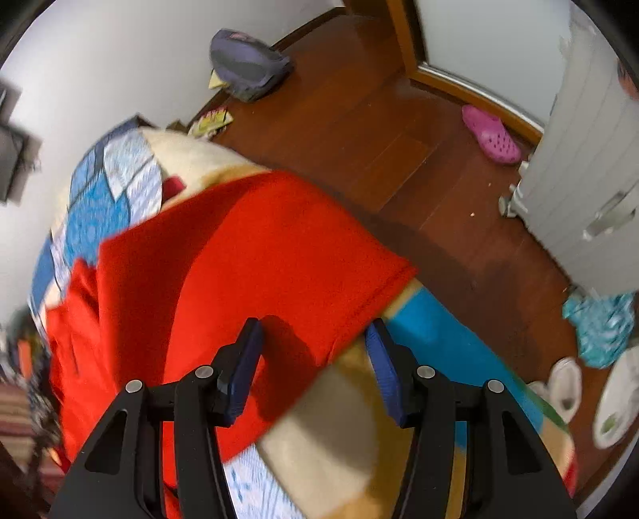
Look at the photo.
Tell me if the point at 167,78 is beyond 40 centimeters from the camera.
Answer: yes
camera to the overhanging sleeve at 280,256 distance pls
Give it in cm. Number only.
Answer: 14.5
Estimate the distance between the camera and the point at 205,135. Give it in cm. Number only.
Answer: 107.6
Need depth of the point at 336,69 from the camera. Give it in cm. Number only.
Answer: 87.4
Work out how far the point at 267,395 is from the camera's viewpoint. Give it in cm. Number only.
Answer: 10.7
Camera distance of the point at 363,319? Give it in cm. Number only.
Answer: 11.3
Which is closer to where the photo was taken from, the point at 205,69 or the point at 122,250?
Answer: point at 122,250
